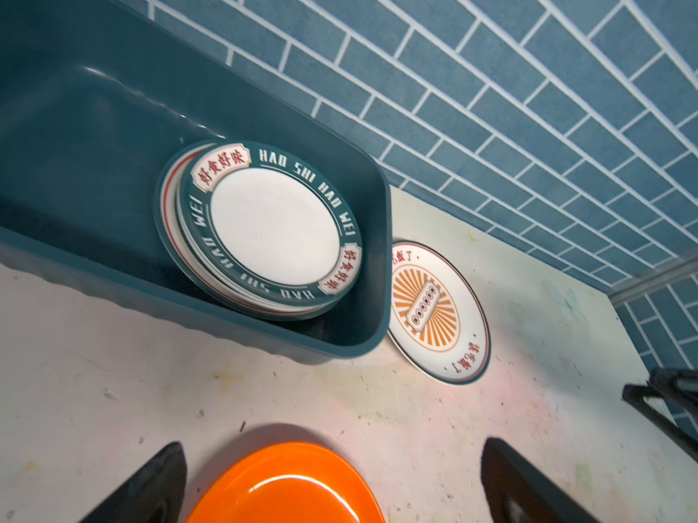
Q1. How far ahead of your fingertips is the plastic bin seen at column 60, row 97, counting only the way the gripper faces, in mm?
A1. 263

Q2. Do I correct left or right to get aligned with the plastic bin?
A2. left

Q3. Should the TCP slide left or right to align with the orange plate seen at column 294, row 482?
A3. left

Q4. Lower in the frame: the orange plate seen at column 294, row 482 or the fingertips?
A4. the orange plate seen at column 294, row 482

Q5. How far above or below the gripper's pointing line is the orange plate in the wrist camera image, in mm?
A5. 127 down

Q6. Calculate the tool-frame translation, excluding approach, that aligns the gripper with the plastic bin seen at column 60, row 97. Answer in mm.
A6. 247 left, 103 up

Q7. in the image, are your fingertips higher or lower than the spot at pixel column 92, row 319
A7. lower

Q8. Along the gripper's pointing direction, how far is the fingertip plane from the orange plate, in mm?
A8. 69

